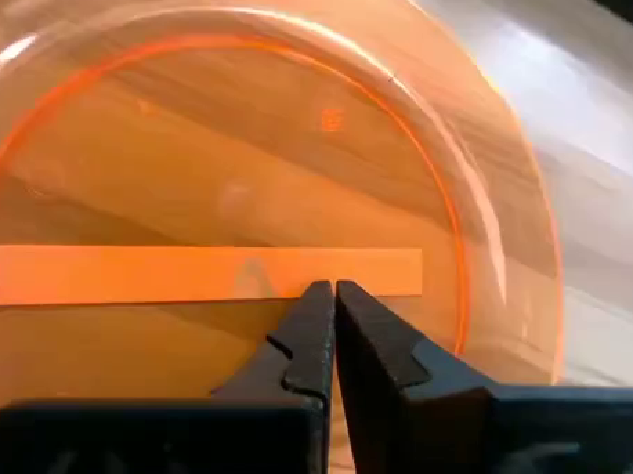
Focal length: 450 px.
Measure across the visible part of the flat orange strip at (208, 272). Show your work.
Physical span ≈ 1.2 cm
Edges: (208, 246), (208, 300)
Span in the image = 300 - 246 = 54 px
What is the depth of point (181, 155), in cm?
9.8
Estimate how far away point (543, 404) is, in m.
0.035
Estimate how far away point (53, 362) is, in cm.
8.3
